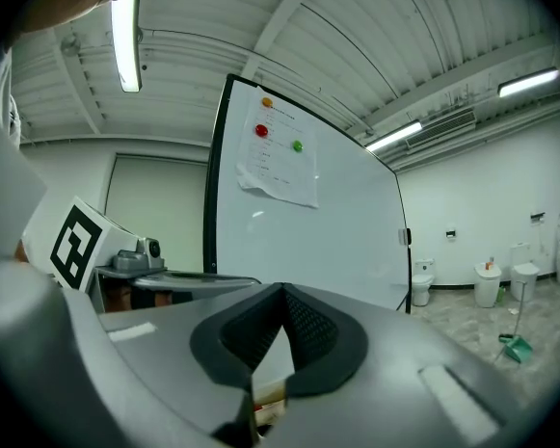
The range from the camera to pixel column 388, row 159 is 2.338m.
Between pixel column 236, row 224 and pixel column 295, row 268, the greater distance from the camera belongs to pixel column 295, row 268.
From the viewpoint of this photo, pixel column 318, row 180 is 0.376m away.
